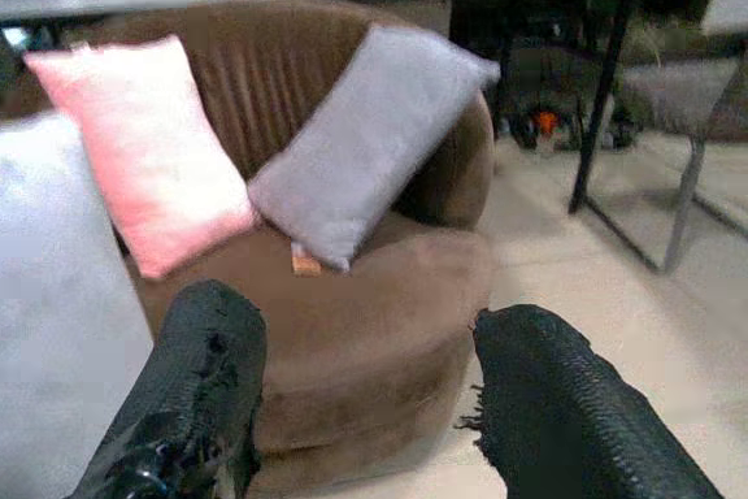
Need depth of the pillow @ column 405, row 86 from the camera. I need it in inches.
32.4 in or so.
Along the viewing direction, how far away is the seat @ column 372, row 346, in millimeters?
Looks like 741 mm.
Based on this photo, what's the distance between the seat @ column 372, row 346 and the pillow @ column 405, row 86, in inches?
I get 16.0 in.
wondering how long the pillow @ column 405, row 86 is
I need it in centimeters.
Somewhere around 39.2 cm.
